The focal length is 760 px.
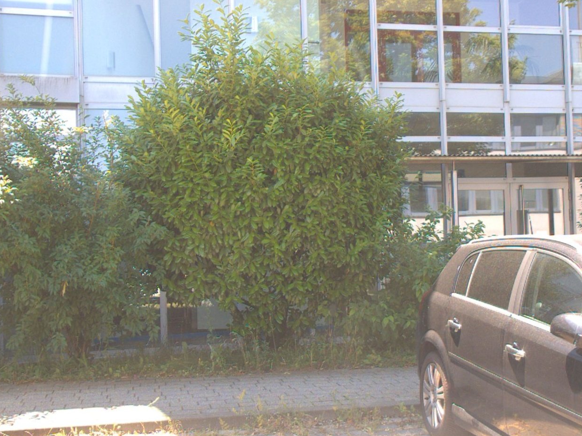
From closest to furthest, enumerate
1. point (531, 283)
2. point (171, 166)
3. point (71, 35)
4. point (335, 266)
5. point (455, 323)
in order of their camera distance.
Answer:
1. point (531, 283)
2. point (455, 323)
3. point (171, 166)
4. point (335, 266)
5. point (71, 35)

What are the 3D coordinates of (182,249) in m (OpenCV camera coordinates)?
(-1.16, 0.32, 8.24)

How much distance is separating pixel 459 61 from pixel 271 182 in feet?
36.4

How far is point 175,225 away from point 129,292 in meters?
0.88

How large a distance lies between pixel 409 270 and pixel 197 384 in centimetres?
272

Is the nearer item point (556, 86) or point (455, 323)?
point (455, 323)

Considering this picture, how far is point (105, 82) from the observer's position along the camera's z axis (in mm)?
12114

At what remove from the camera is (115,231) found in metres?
7.81

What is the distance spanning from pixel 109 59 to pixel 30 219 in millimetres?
6423

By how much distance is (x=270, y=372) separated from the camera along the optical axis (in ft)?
26.7

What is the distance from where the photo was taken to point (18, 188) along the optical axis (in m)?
7.42

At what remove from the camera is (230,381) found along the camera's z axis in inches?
299

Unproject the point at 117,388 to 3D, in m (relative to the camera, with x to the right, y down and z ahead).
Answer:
(-1.66, 1.56, 7.40)

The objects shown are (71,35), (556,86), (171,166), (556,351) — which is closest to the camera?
(556,351)

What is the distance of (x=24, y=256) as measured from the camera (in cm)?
781

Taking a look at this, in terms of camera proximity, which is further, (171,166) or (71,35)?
(71,35)

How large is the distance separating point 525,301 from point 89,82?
360 inches

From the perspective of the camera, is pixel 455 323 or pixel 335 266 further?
pixel 335 266

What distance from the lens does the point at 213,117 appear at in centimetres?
865

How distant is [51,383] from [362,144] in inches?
161

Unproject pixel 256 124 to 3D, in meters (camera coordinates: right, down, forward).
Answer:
(-0.37, -0.97, 8.31)

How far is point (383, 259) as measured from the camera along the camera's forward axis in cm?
869

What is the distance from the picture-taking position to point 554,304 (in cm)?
429
